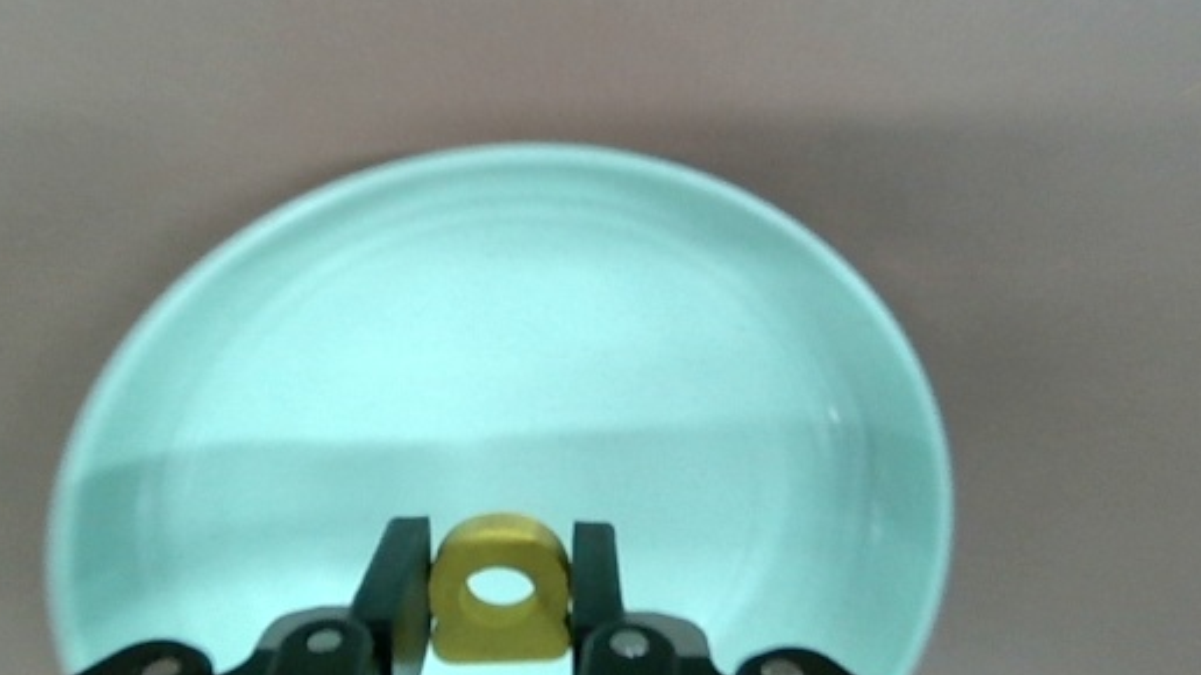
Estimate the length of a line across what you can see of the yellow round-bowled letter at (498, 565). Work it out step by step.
Actual size ≈ 2.5 cm
Endpoints: (497, 513), (501, 662)
Apparent size = √((501 − 497)² + (662 − 513)²) = 149 px
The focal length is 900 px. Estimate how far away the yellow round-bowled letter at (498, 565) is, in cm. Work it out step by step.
Distance from the camera = focal length × actual size ÷ apparent size = 900 × 2.5 ÷ 149 = 15.1 cm
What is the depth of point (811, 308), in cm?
20.3
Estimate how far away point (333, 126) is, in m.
0.196
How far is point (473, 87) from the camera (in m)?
0.197
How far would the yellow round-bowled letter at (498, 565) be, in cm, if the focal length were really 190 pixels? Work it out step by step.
Distance from the camera = focal length × actual size ÷ apparent size = 190 × 2.5 ÷ 149 = 3.2 cm
